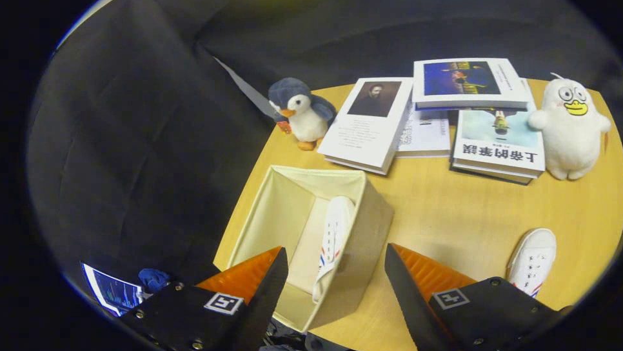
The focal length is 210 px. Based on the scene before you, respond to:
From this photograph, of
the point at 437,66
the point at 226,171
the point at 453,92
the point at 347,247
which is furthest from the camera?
the point at 226,171

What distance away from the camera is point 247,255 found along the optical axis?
0.350 metres

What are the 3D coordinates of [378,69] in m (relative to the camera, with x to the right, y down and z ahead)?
(0.222, -0.415, 0.611)

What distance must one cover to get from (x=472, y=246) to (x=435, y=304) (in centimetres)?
30.1

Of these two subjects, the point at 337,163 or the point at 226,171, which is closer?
the point at 337,163

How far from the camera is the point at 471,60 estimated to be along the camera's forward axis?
300 millimetres

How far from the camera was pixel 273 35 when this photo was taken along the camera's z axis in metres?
0.618

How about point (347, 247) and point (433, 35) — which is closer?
point (347, 247)

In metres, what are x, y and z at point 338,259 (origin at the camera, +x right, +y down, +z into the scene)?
(0.030, 0.116, 0.233)

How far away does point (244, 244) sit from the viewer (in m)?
0.347

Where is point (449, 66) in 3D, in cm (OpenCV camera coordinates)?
(29.7, -27.4, 33.1)

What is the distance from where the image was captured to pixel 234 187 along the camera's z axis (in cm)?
112.2

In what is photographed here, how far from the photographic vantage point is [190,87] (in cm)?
83.6

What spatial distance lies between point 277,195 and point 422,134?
0.325m

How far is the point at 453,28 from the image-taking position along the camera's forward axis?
323mm

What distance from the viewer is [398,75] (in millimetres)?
597

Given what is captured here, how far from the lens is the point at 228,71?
93.8cm

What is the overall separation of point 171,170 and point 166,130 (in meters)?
0.219

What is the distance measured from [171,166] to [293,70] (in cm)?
75.4

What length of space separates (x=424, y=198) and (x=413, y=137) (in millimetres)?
149

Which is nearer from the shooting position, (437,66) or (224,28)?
(437,66)

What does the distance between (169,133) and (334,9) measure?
0.901 m

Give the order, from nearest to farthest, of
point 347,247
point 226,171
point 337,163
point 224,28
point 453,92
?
point 347,247 < point 453,92 < point 337,163 < point 224,28 < point 226,171
